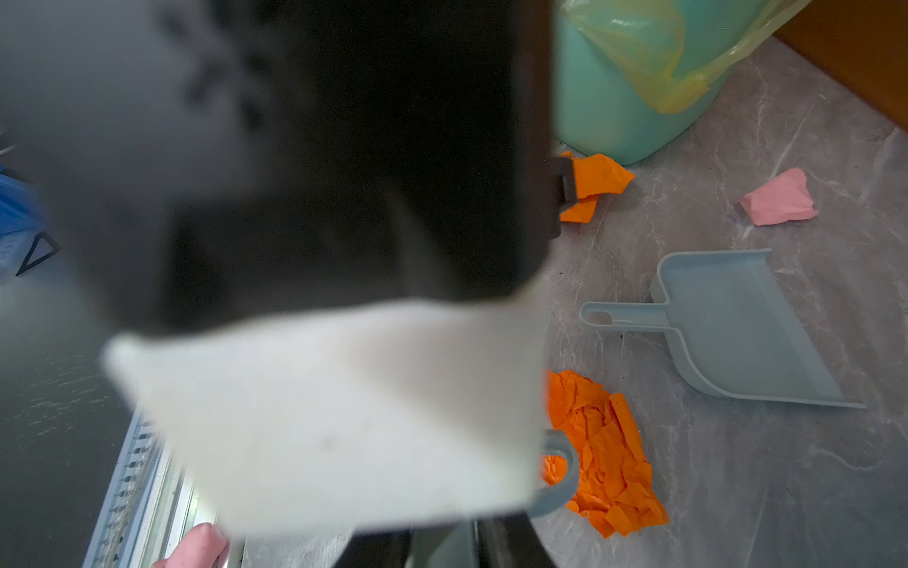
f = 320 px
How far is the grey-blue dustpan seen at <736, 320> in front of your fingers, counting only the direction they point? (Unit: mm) 164 millimeters
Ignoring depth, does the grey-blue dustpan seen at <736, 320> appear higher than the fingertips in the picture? yes
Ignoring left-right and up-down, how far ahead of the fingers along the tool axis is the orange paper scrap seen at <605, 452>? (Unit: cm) 8.8 centimeters
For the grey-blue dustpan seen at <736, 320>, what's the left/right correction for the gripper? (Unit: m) 0.256 meters to the right
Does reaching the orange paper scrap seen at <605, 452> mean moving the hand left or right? right
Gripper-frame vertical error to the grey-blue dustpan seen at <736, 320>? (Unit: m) 0.070 meters down
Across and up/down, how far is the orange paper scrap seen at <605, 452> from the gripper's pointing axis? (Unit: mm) 118 millimeters to the right, 122 millimeters down
